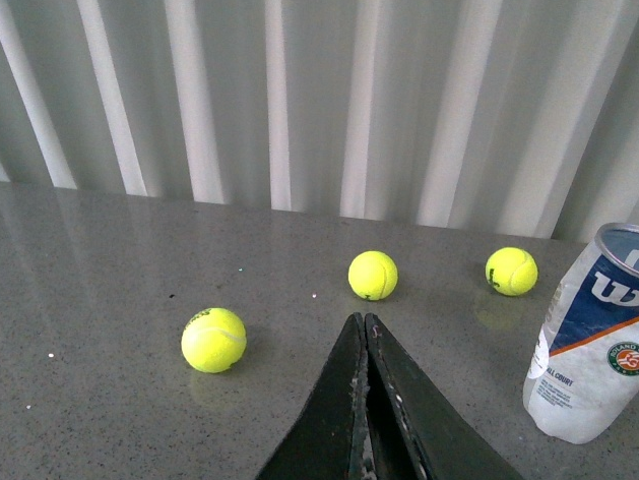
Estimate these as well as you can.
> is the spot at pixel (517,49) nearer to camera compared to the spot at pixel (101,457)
No
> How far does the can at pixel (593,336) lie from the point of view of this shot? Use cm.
Depth: 32.6 centimetres.
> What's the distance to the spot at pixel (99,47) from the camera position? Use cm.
Approximately 64.0 centimetres.
